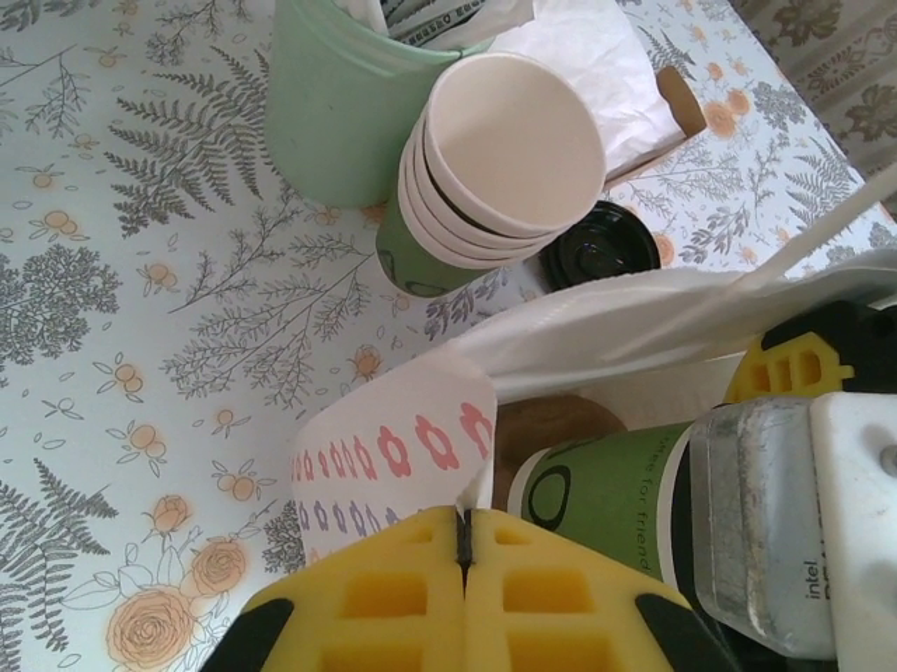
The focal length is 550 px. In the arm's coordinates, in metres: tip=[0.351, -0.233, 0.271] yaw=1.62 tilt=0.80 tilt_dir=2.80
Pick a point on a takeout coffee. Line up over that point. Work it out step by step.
Takeout coffee: at (603, 497)
Going straight down, the gripper lands at: (307, 507)
Error right in the image ~ 0.082 m
Error up in the image ~ 0.005 m
Image right, in the arm's axes = (cos(yaw), sin(yaw)) = (cos(1.62), sin(1.62)) = (-0.049, 0.999)
Image up, in the arm's axes = (-sin(yaw), cos(yaw)) = (-0.999, -0.049)
Move = error right * image right + error up * image up = 0.082 * (-0.049, 0.999) + 0.005 * (-0.999, -0.049) = (-0.009, 0.082) m
Goal = tip + move = (0.351, -0.233) + (-0.009, 0.082) = (0.342, -0.151) m
Distance to move = sqrt((-0.009)**2 + 0.082**2) = 0.082 m
Already lined up (within 0.02 m)? 0.082 >= 0.02, so no
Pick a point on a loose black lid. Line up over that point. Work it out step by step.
Loose black lid: at (603, 249)
Going straight down, the gripper lands at: (307, 507)
Error right in the image ~ 0.210 m
Error up in the image ~ 0.187 m
Image right, in the arm's axes = (cos(yaw), sin(yaw)) = (cos(1.62), sin(1.62)) = (-0.049, 0.999)
Image up, in the arm's axes = (-sin(yaw), cos(yaw)) = (-0.999, -0.049)
Move = error right * image right + error up * image up = 0.210 * (-0.049, 0.999) + 0.187 * (-0.999, -0.049) = (-0.197, 0.201) m
Goal = tip + move = (0.351, -0.233) + (-0.197, 0.201) = (0.154, -0.032) m
Distance to move = sqrt((-0.197)**2 + 0.201**2) = 0.281 m
Already lined up (within 0.02 m)? 0.281 >= 0.02, so no
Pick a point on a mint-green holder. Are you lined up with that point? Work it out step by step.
Mint-green holder: at (338, 104)
Going straight down, the gripper lands at: (307, 507)
Error right in the image ~ -0.007 m, ignoring height (the point only appears right of the landing spot because of the viewpoint)
Error up in the image ~ 0.195 m
Image right, in the arm's axes = (cos(yaw), sin(yaw)) = (cos(1.62), sin(1.62)) = (-0.049, 0.999)
Image up, in the arm's axes = (-sin(yaw), cos(yaw)) = (-0.999, -0.049)
Move = error right * image right + error up * image up = -0.007 * (-0.049, 0.999) + 0.195 * (-0.999, -0.049) = (-0.194, -0.017) m
Goal = tip + move = (0.351, -0.233) + (-0.194, -0.017) = (0.157, -0.250) m
Distance to move = sqrt((-0.194)**2 + (-0.017)**2) = 0.195 m
Lined up (within 0.02 m)? 0.195 >= 0.02, so no
